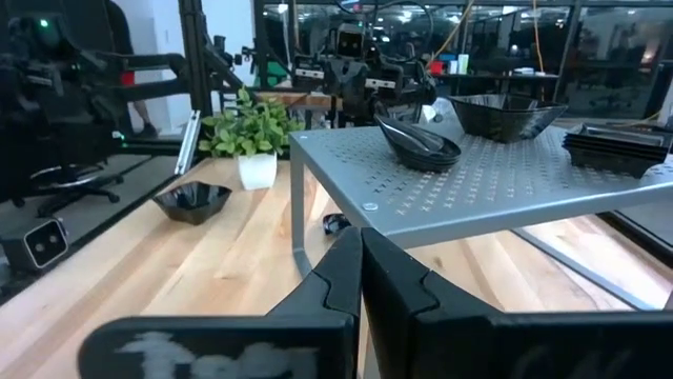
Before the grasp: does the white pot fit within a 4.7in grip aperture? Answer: Yes
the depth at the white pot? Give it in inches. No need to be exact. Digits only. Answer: 23
